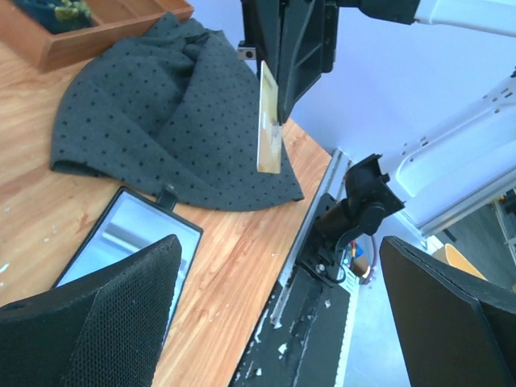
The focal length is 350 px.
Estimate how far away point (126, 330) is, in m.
0.097
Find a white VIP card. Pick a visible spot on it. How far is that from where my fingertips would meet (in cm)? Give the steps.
Where the fingertips would meet: pixel (281, 240), depth ≈ 14.9 cm
White VIP card: pixel (270, 137), depth ≈ 21.2 cm
Ahead = object depth - fingertip depth = 21.2 - 14.9 = 6.3 cm
Right of the fingertips ≈ -0.7 cm
Down from the fingertips ≈ -5.5 cm
Straight-line distance = sqrt(ahead^2 + right^2 + down^2) = sqrt(6.3^2 + (-0.7)^2 + (-5.5)^2) = 8.4 cm
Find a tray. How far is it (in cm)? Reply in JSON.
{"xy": [73, 50], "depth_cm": 41.5}
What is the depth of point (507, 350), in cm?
6.5
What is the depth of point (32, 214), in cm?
30.4
